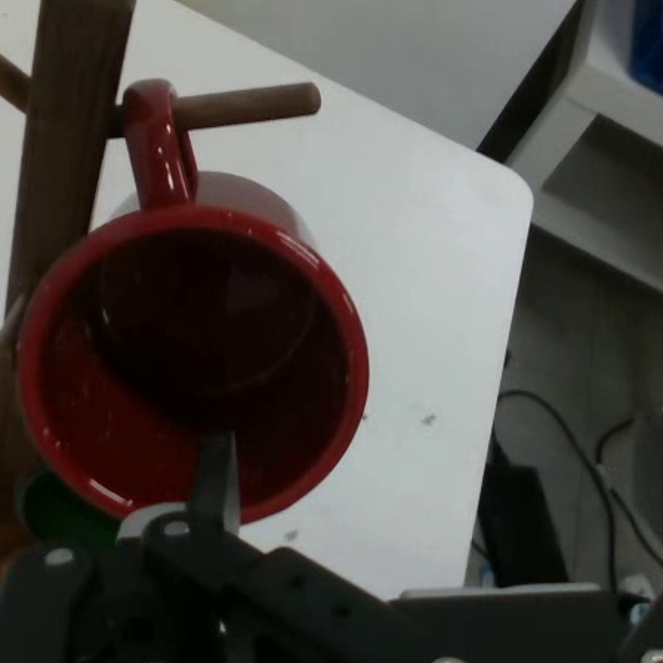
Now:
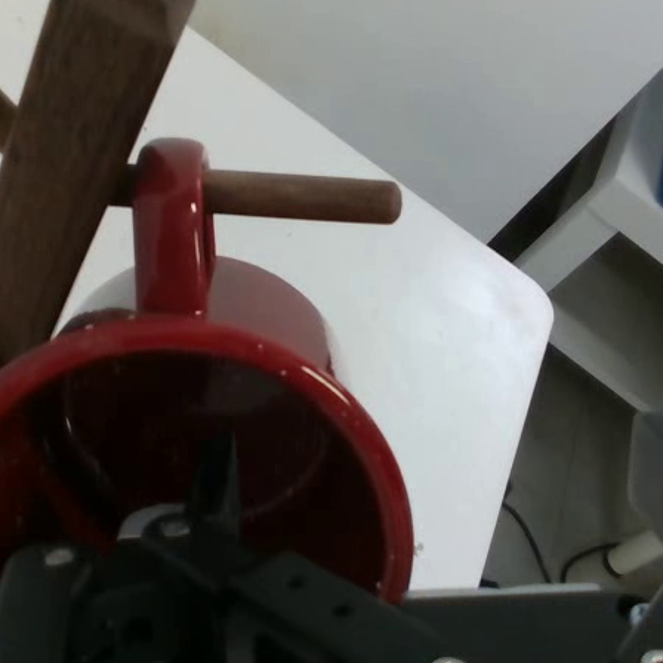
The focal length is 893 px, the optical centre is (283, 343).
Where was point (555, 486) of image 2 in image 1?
[579, 369]
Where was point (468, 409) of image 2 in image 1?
[462, 293]
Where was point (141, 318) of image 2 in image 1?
[144, 213]
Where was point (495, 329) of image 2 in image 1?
[478, 219]
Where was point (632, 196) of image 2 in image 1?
[605, 76]
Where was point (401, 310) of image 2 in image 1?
[389, 216]
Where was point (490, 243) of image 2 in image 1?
[477, 148]
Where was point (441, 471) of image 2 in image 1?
[444, 350]
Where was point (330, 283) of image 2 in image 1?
[320, 202]
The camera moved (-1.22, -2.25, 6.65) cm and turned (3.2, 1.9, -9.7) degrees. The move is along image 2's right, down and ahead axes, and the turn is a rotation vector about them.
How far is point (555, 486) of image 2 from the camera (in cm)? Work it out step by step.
In image 1: (579, 369)
Lens distortion: small
With the camera's turn undone = (579, 369) rotated by (-3.2, -1.9, 9.7) degrees = (535, 465)
Disparity in y = 465 - 486 = -21 px
Pixels from centre = 465 - 343 = 122 px
Depth = (focal length × move down - pixels from centre × move ahead) / disparity = (893 × (-2.25) - 122 × 6.65) / (-21) = (-2009.25 - 811.3) / (-21) = -2820.55 / (-21) = 134.3 cm
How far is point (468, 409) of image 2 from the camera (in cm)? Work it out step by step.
In image 1: (462, 293)
Lens distortion: small
With the camera's turn undone = (462, 293) rotated by (-3.2, -1.9, 9.7) degrees = (433, 371)
Disparity in y = 371 - 409 = -38 px
Pixels from centre = 371 - 343 = 28 px
Depth = (focal length × move down - pixels from centre × move ahead) / disparity = (893 × (-2.25) - 28 × 6.65) / (-38) = (-2009.25 - 186.2) / (-38) = -2195.45 / (-38) = 57.8 cm
